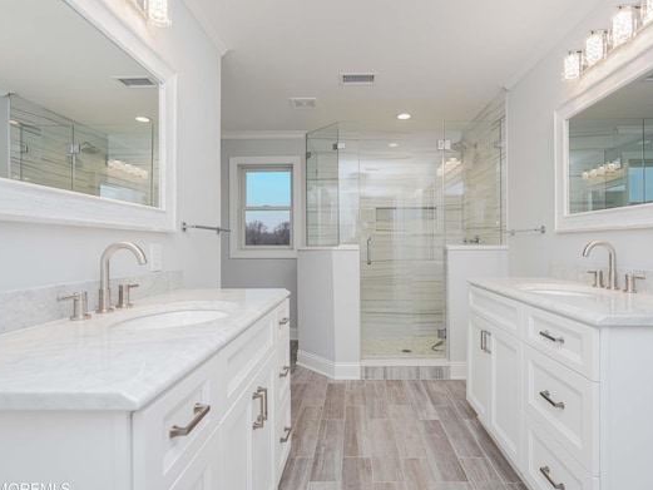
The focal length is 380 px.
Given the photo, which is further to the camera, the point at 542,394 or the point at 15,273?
the point at 542,394

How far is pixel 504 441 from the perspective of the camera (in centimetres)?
178

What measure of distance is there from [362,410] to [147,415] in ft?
7.08

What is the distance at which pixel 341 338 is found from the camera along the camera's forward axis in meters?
3.20

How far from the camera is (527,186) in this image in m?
2.71

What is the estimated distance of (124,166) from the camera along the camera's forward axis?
4.94ft

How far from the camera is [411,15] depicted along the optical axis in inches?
82.8

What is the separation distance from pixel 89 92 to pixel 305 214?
312cm

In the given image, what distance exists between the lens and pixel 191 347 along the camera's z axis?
82 centimetres

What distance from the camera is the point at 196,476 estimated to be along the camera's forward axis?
80cm

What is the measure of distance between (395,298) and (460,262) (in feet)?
3.16

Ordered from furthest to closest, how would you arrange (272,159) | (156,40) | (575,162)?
1. (272,159)
2. (575,162)
3. (156,40)

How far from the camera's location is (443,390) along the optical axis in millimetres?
2864

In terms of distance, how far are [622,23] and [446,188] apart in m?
2.20

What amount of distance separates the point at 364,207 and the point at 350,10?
207 centimetres

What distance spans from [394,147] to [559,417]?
3056 millimetres

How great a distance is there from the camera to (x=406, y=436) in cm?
214

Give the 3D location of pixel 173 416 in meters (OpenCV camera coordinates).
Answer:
(-0.28, 0.32, 0.71)

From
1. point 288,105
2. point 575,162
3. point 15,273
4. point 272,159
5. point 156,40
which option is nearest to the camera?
point 15,273

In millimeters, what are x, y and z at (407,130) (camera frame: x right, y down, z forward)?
(839, -1165, 3810)

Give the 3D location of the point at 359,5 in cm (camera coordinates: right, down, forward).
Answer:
(18, -129, 202)

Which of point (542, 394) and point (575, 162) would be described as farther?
point (575, 162)
